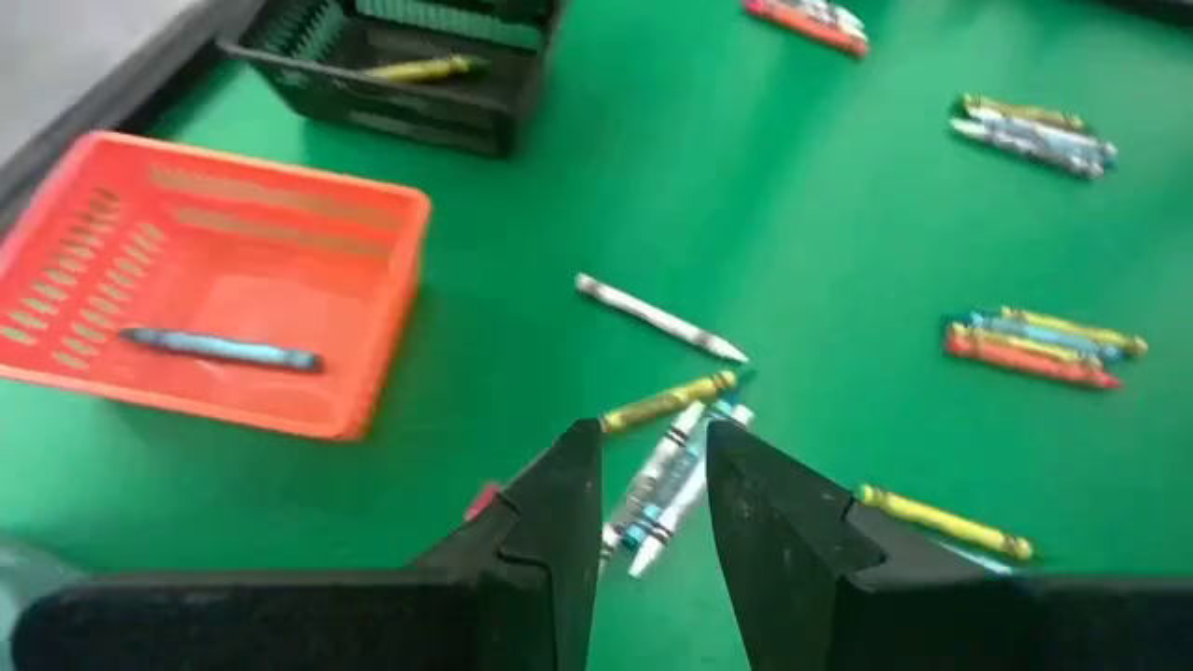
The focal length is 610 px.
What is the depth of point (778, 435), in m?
0.289
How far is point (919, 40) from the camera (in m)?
0.423
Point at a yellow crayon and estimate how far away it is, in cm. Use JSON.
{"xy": [975, 532], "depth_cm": 27.0}
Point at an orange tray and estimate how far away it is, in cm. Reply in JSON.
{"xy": [183, 239], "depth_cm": 30.0}
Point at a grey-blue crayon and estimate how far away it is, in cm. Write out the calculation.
Location: (176, 342)
Endpoints: (120, 333), (321, 362)
Apparent size = √((321 − 120)² + (362 − 333)²) = 203 px
Actual size ≈ 9.6 cm
Distance = focal length × actual size / apparent size = 610 × 9.6 / 203 = 28.8 cm
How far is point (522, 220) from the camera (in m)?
0.331
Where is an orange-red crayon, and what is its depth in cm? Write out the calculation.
Location: (992, 353)
Endpoints: (945, 336), (1109, 387)
Apparent size = √((1109 − 945)² + (387 − 336)²) = 172 px
Actual size ≈ 8.9 cm
Distance = focal length × actual size / apparent size = 610 × 8.9 / 172 = 31.6 cm
